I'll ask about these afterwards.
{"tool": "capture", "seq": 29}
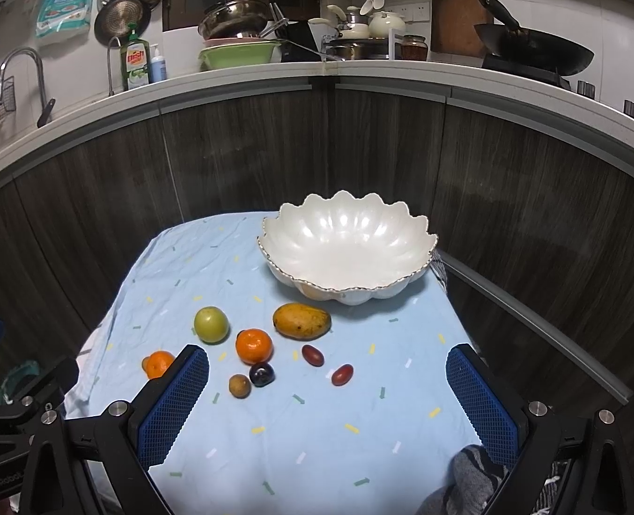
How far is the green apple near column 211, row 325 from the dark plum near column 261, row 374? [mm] My estimate is 96 mm.
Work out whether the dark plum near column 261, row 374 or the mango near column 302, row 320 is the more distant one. The mango, by depth.
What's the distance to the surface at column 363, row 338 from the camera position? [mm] Depth: 365 mm.
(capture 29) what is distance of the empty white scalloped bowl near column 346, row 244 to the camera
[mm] I'd estimate 539 mm.
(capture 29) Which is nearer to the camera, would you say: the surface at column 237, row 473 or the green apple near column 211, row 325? The surface at column 237, row 473 sits closer.
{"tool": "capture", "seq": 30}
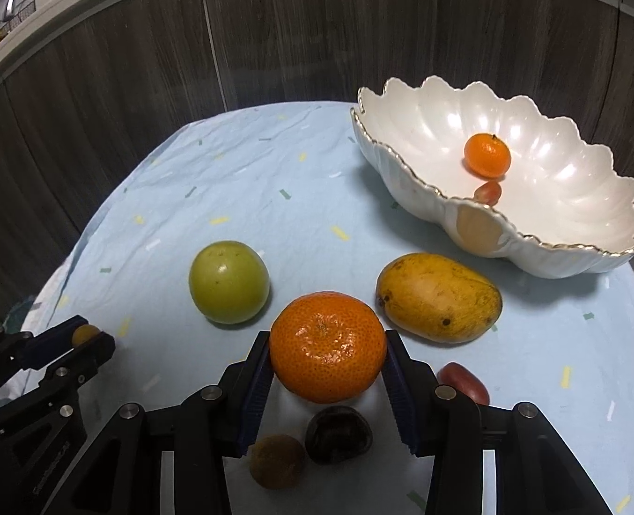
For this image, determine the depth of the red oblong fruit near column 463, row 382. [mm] I'd say 118 mm.
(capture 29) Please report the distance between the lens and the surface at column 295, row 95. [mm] Roughly 672 mm from the viewpoint.
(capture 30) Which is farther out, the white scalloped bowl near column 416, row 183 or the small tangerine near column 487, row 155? Probably the small tangerine.
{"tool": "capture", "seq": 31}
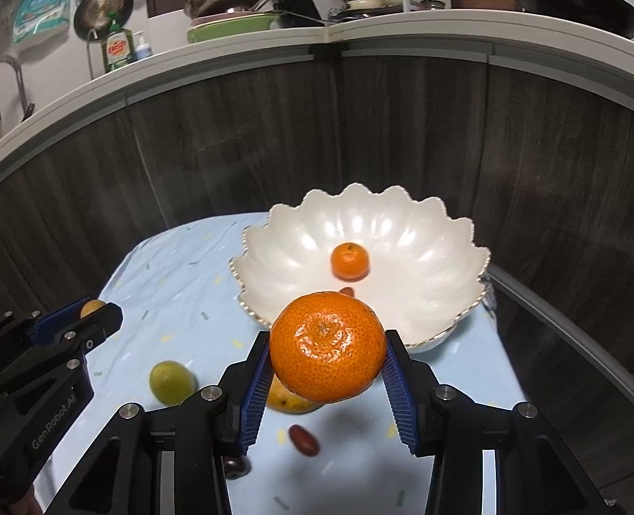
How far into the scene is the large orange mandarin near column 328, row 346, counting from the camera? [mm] The camera is 94 mm from the large orange mandarin near column 328, row 346.
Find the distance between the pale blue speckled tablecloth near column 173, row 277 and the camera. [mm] Approximately 406 mm.
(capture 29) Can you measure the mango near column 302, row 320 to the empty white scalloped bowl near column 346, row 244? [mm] The distance is about 221 mm.
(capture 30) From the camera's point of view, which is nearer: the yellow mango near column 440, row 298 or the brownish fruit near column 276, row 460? The brownish fruit sits closer.
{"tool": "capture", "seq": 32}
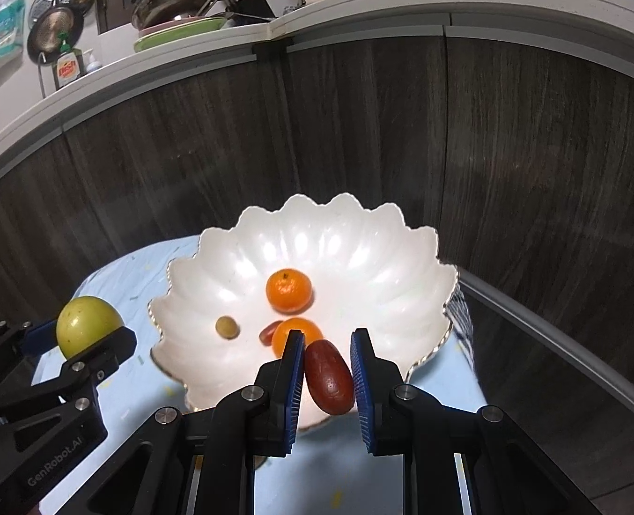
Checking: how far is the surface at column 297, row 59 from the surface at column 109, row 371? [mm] I get 551 mm.
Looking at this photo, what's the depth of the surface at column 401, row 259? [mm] It's about 295 mm away.
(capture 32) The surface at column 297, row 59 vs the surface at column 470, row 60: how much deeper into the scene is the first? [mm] 229 mm behind.
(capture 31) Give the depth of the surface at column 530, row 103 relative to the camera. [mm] I'd estimate 246 mm.
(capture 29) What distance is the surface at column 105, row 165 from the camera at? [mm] Its depth is about 494 mm.
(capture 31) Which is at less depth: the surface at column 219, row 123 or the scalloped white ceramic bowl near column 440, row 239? The scalloped white ceramic bowl near column 440, row 239 is closer to the camera.
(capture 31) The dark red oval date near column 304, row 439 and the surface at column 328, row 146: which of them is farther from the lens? The surface at column 328, row 146, I'd say.
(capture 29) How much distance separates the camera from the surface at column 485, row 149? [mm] It's roughly 413 mm from the lens.
